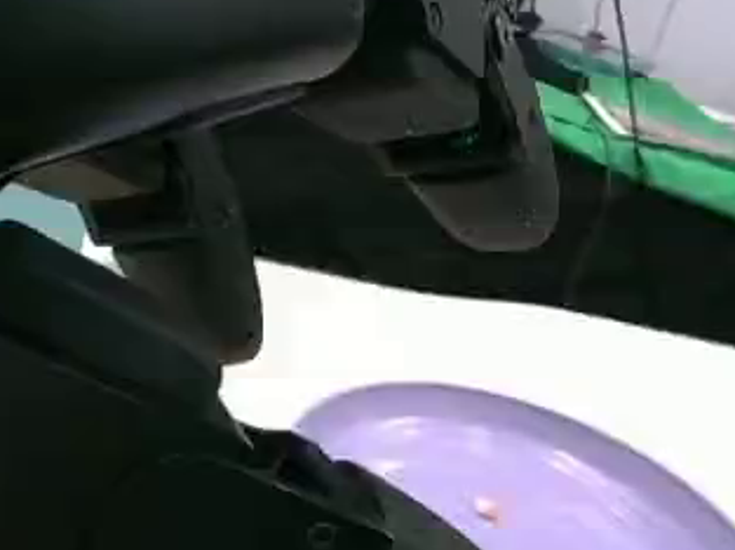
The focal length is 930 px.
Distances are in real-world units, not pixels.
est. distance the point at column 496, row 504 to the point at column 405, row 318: 21.0cm
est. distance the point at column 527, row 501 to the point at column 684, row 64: 203.1cm
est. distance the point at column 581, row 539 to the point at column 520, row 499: 3.1cm
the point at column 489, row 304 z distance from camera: 65.8cm
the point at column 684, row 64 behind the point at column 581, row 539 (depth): 182.8cm
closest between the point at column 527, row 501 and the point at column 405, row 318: The point at column 527, row 501
